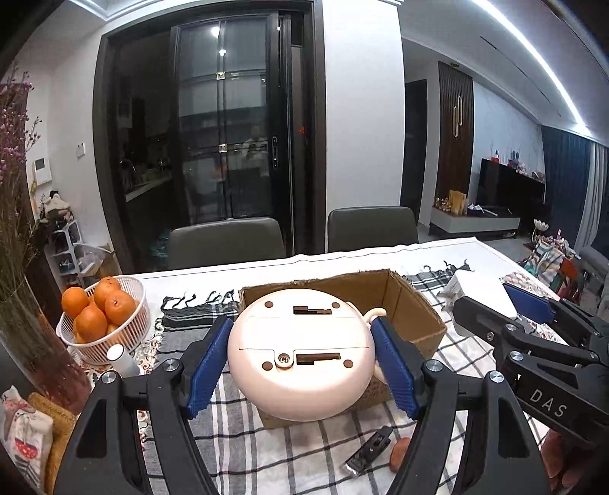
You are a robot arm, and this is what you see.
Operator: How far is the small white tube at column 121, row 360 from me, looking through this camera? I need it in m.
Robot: Depth: 0.275 m.
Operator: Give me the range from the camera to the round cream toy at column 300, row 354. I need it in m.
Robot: It's about 0.089 m away.
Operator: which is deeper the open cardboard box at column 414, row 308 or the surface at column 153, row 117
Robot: I think the surface at column 153, row 117.
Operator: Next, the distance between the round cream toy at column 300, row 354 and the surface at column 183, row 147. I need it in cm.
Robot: About 157.9 cm.
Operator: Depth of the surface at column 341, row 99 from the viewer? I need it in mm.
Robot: Maybe 1201 mm.
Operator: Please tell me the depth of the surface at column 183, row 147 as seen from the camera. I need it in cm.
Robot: Approximately 124.6 cm.
